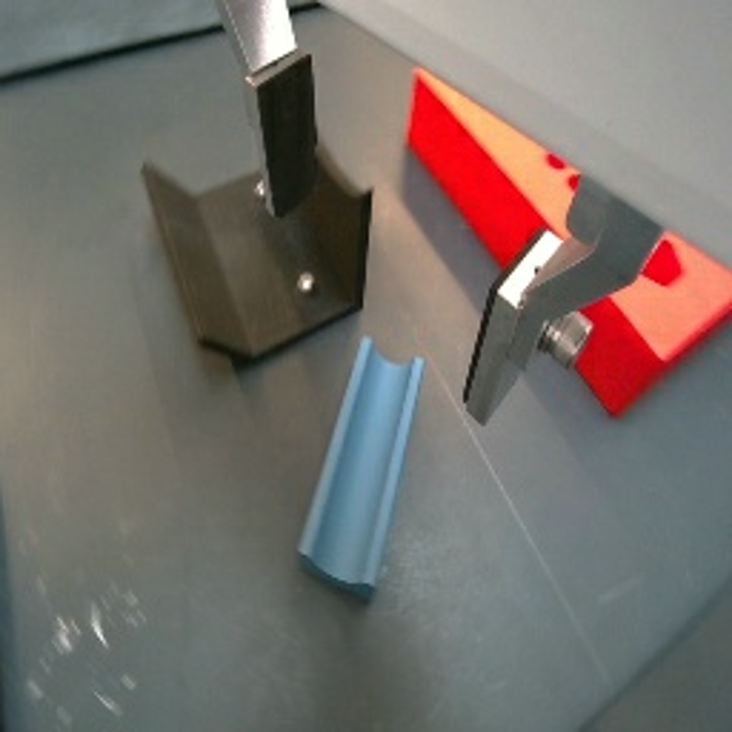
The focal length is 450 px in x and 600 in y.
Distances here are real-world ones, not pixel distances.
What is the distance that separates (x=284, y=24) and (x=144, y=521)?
0.621 ft

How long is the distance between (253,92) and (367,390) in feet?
0.45

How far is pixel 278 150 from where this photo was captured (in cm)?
16.8

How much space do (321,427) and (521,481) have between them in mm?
117

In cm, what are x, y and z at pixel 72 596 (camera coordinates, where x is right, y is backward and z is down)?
(-13.8, -21.4, 8.4)

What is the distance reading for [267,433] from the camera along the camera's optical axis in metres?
0.26

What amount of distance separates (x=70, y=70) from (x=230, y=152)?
0.17 m

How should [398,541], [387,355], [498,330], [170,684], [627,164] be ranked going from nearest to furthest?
[627,164] < [498,330] < [170,684] < [398,541] < [387,355]

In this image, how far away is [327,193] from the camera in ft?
0.91

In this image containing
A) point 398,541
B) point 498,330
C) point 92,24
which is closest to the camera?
point 498,330

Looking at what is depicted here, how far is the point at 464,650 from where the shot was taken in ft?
0.70

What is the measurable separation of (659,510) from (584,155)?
247mm

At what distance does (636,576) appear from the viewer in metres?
0.23

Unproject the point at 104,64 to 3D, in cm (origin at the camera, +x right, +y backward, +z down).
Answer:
(-22.7, -39.6, -20.3)

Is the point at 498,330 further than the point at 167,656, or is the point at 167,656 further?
the point at 167,656

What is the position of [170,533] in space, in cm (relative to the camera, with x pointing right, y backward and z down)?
(-9.7, -22.9, 6.5)

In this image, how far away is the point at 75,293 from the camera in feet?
0.95

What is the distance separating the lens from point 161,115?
370 millimetres

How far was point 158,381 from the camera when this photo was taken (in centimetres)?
26.6

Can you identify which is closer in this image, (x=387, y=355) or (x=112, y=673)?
(x=112, y=673)

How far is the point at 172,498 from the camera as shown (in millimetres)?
237

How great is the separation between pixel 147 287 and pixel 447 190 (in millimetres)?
226

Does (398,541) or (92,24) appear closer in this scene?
(398,541)
